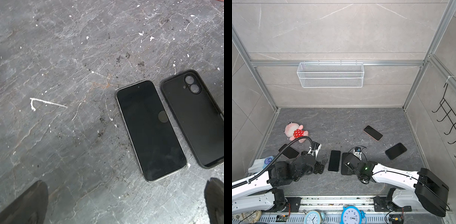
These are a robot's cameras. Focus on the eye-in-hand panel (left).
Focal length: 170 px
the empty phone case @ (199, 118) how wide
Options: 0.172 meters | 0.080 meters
0.080 meters
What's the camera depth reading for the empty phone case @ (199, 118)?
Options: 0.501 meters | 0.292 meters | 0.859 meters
0.292 meters
